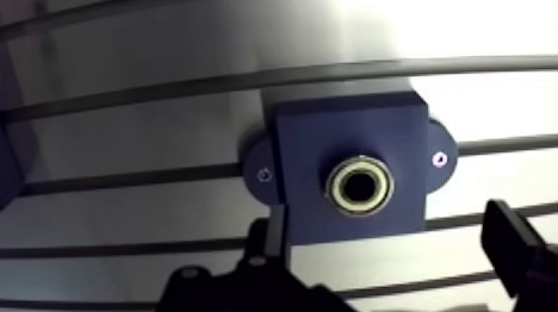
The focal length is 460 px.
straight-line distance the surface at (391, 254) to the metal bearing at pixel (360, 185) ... 0.08 metres
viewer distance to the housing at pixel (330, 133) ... 0.22 metres
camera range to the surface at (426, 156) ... 0.22 metres
